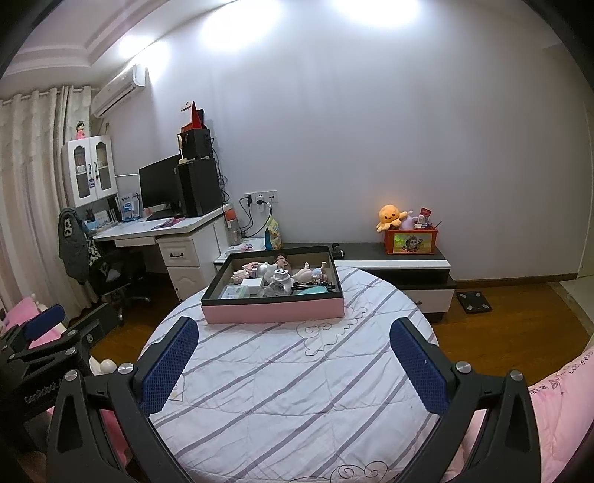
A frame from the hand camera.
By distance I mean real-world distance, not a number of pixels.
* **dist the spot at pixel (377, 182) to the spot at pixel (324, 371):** 135 centimeters.
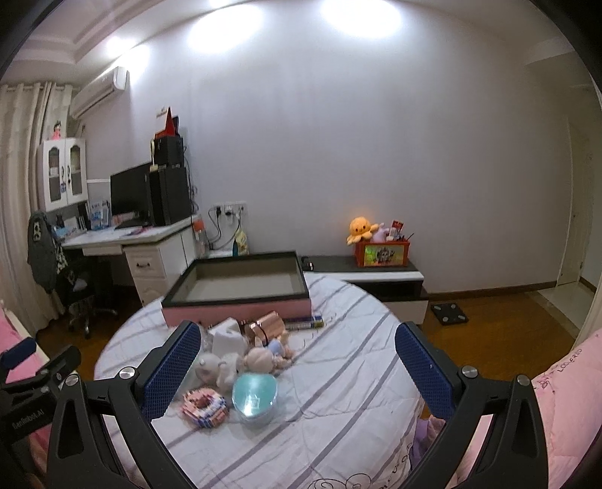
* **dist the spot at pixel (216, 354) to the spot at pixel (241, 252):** 121 centimeters.
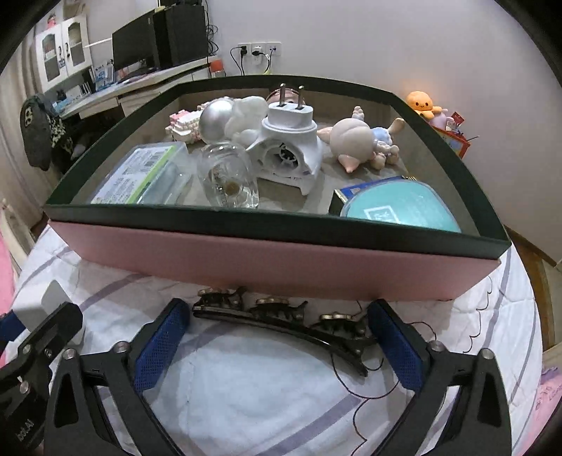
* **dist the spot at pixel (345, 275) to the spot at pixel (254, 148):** 10 centimeters.
